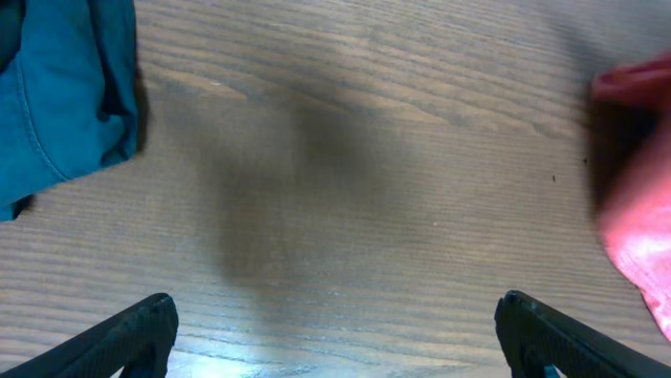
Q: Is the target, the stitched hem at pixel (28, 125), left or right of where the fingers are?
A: Left.
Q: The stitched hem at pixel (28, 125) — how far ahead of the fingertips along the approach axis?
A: Around 10.3 centimetres.
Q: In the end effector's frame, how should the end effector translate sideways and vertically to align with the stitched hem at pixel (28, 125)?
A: 16.2 centimetres left and 2.5 centimetres up.
